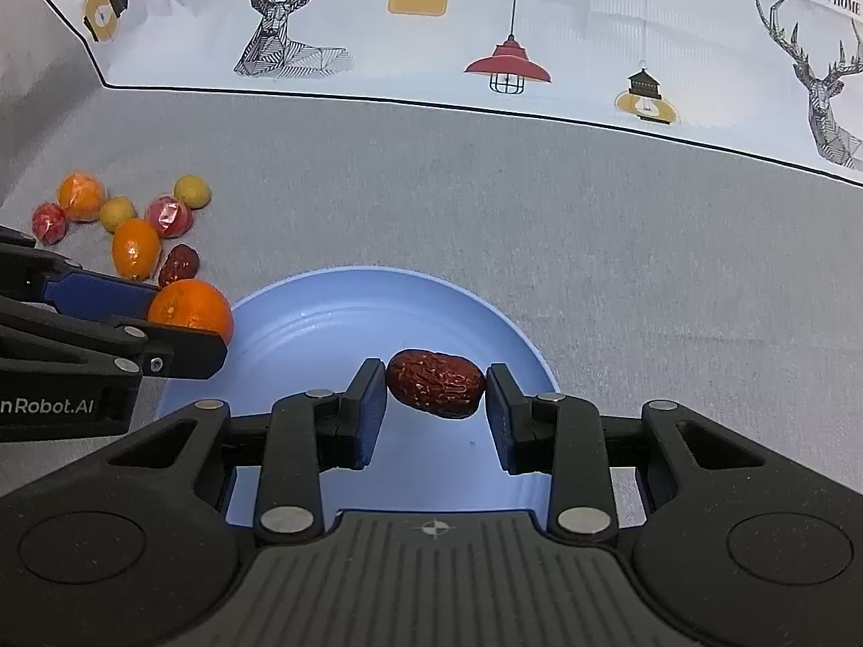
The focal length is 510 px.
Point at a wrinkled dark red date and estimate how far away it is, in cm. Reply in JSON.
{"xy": [435, 391], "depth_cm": 13.4}
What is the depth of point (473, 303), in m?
0.27
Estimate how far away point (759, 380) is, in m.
0.26
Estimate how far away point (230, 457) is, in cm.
8.2
